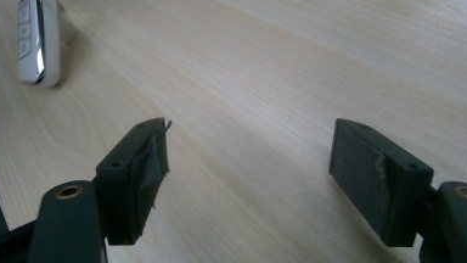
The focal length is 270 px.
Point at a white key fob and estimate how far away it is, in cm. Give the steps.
Position in the image: (39, 28)
Endpoints: (18, 34), (58, 34)
Span in pixels = 58 − 18 = 40 px
True span ≈ 2.9 cm
Distance = focal length × true span / span in pixels = 270 × 2.9 / 40 = 19.6 cm
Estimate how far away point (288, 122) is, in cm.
13.1
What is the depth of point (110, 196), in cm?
6.5
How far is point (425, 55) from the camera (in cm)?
12.3
